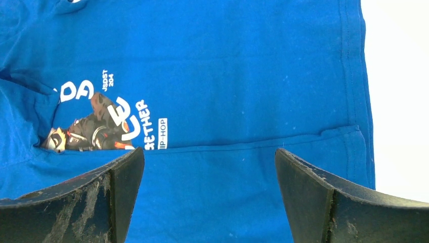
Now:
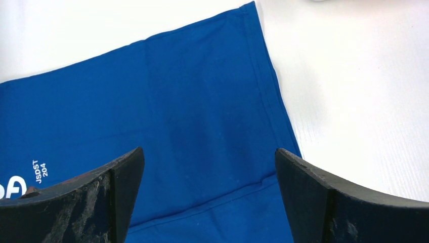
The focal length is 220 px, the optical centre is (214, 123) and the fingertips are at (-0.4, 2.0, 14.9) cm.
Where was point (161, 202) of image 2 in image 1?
[211, 131]
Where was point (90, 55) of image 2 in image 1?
out of view
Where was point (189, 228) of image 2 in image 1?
[234, 161]
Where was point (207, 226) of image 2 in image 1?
[251, 163]
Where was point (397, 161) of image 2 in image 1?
out of view
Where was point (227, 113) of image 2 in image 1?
[300, 57]
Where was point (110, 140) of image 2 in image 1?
[175, 64]
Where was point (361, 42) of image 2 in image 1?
out of view
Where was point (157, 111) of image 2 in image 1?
[227, 43]
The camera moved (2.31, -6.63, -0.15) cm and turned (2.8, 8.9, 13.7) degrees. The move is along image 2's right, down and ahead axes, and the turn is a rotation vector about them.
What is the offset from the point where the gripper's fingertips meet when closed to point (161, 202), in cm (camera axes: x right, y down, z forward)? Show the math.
In image 1: (211, 131)
Lens distortion: small
With the camera's turn undone = (211, 131) rotated by (-2.8, -8.9, -13.7) degrees = (180, 147)
Disparity in y = 147 - 202 = -55 px
Pixels from centre = 147 - 123 = 24 px
Depth = (focal length * move down - pixels from centre * move ahead) / disparity = (220 * (-6.63) - 24 * (-0.15)) / (-55) = (-1458.6 - (-3.6)) / (-55) = -1455 / (-55) = 26.5 cm
Right of the camera ≈ -6.5 cm
Down from the camera ≈ 9.7 cm
Offset = (right, down, depth) - fingertips = (-6.5, 9.7, 26.5) - (-0.4, 2.0, 14.9) = (-6.1, 7.7, 11.6) cm
Would the fingertips close on that exact spot? no
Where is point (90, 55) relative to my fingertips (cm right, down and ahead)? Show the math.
In image 1: out of view, so can't triangulate
Estimated depth ≈ 29.7 cm
Right of the camera ≈ -17.0 cm
Down from the camera ≈ -9.2 cm
Offset = (right, down, depth) - fingertips = (-17.0, -9.2, 29.7) - (-0.4, 2.0, 14.9) = (-16.6, -11.2, 14.8) cm
Would the fingertips close on that exact spot? no
